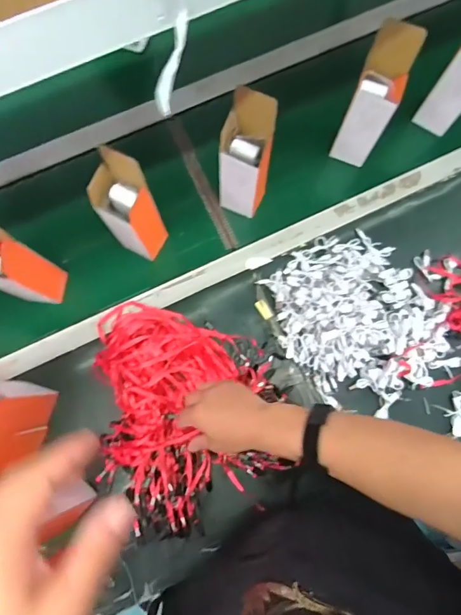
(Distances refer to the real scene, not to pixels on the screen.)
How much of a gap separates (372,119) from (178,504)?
676 millimetres

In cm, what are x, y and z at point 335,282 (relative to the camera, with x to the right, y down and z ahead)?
(17.9, -4.3, 69.4)

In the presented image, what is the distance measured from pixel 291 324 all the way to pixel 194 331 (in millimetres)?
165

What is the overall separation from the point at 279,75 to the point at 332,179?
20.8 centimetres

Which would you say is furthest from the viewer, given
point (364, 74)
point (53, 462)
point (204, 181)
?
point (204, 181)

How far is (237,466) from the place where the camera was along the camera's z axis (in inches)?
25.71

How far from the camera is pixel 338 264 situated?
2.339ft

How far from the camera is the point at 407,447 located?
0.379 m

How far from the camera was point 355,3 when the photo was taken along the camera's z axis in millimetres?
951

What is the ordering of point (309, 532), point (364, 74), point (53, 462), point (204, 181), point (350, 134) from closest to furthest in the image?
1. point (53, 462)
2. point (309, 532)
3. point (364, 74)
4. point (350, 134)
5. point (204, 181)

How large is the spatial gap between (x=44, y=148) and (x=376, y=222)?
0.614 m

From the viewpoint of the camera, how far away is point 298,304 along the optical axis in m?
0.692

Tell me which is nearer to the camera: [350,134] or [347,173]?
[350,134]

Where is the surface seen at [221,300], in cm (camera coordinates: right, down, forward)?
(-1.5, -1.3, 71.2)

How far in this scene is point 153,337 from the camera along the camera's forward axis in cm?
63.8

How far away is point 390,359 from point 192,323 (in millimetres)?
334

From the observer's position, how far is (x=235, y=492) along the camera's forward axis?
0.647 m

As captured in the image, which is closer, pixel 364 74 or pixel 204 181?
pixel 364 74

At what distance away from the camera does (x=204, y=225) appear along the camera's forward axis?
79.5 cm

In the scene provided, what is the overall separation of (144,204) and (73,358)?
1.021 feet

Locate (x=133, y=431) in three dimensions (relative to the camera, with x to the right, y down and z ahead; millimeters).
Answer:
(-151, 194, 634)

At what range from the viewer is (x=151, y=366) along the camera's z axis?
631mm

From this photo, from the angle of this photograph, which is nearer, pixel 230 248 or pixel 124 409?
pixel 124 409
